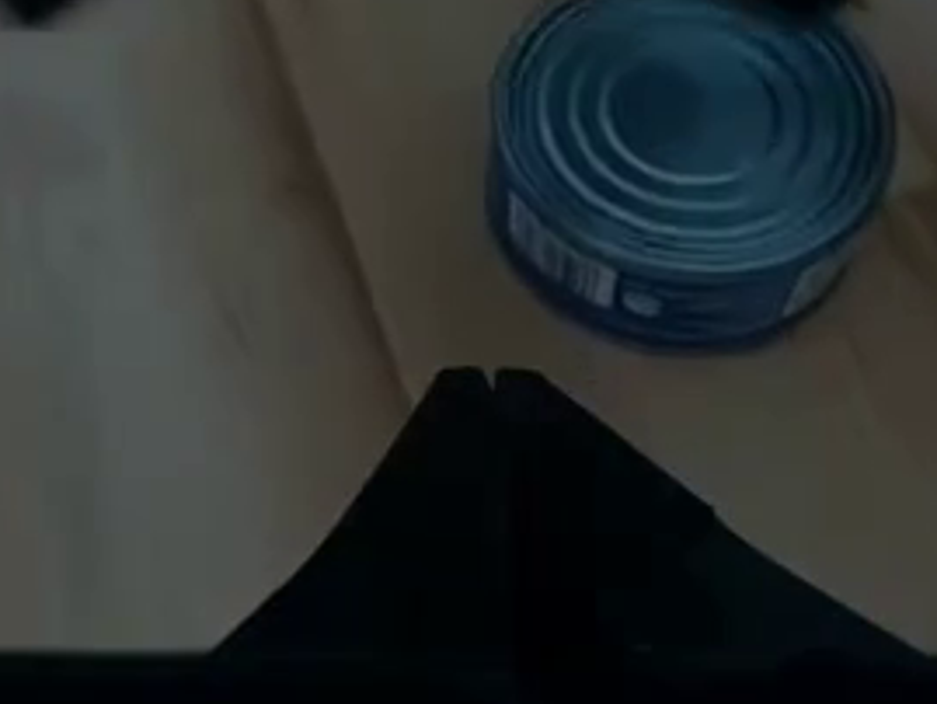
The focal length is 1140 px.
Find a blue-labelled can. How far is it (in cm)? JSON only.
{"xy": [687, 155], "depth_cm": 22.5}
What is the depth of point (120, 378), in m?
0.25
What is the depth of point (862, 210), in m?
0.22
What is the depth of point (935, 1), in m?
0.29
